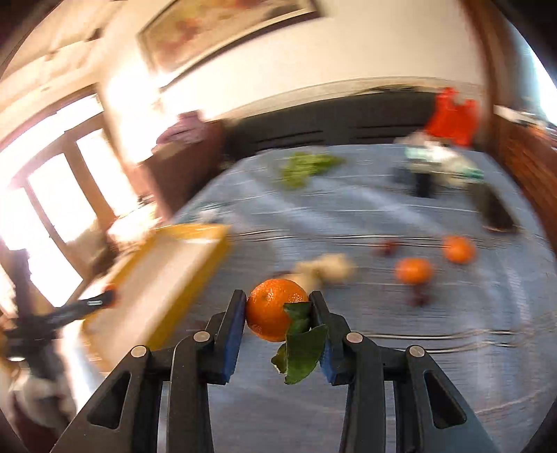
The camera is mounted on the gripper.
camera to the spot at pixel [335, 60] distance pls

1133 millimetres

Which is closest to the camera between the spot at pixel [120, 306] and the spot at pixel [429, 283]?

the spot at pixel [429, 283]

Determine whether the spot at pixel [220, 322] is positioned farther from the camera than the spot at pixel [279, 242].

nope

